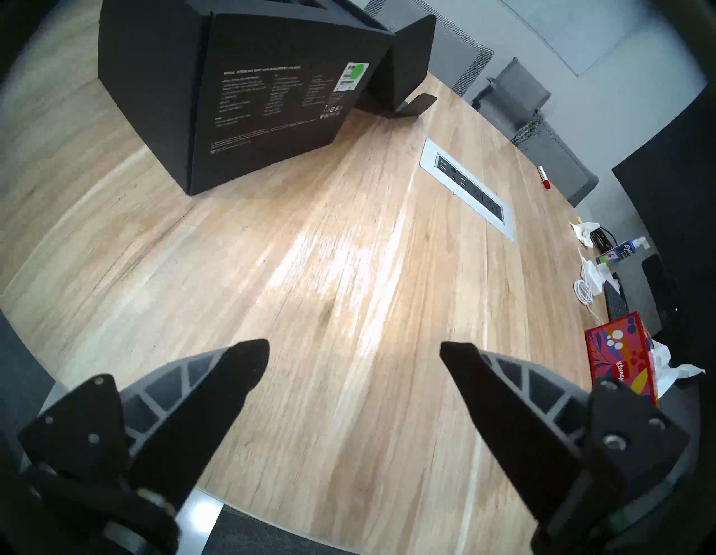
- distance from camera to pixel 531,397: 2.8 inches
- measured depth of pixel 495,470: 9.9 inches
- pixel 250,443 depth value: 6.7 inches
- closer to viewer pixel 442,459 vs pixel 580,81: Pixel 442,459
